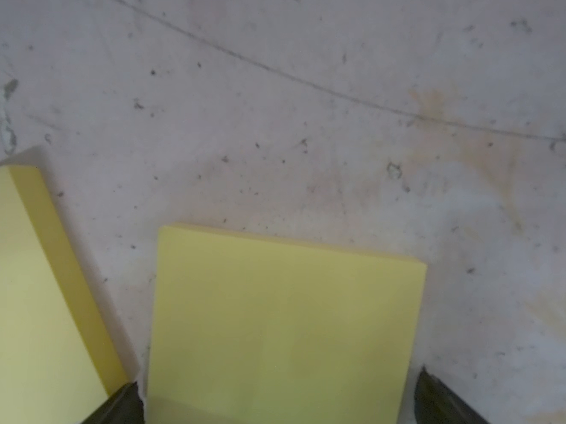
in the cam frame, jaws up or down toward the yellow sticky note at <284, 323>

Up

Looking at the image, how far left or right of the fingertips is the yellow sticky note at <284, 323>?

Right by 0.2 cm

